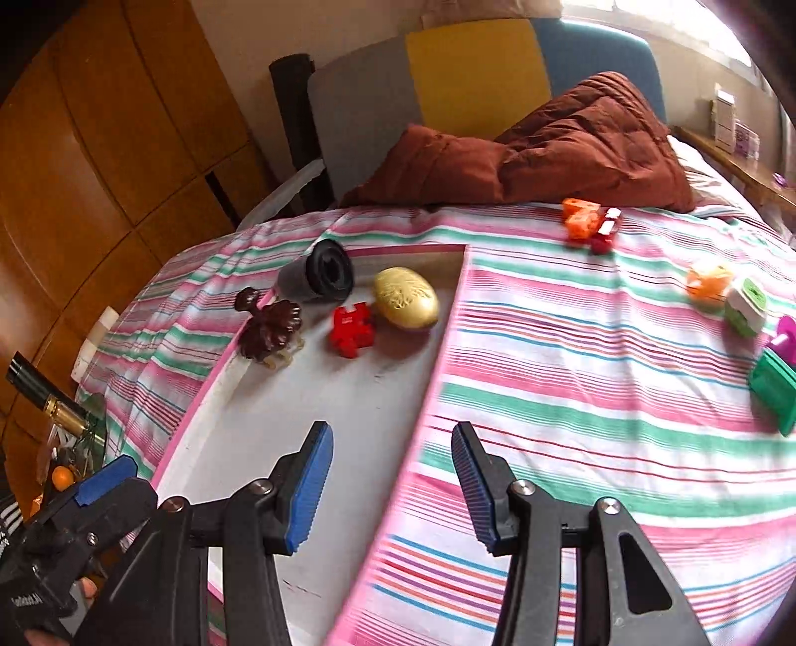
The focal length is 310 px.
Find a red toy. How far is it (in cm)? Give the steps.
Position in the image: (352, 333)
Edges: (330, 335), (373, 327)
Span in pixels = √((373 − 330)² + (335 − 327)²) = 44 px
Actual span ≈ 3.5 cm
Distance = focal length × actual span ÷ span in pixels = 310 × 3.5 ÷ 44 = 24.7 cm
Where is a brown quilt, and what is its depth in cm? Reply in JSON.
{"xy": [595, 144], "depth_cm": 26.4}
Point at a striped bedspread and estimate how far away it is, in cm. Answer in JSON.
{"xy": [584, 368], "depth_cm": 17.6}
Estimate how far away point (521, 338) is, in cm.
20.4
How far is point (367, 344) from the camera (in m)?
0.234
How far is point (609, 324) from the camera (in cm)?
19.1
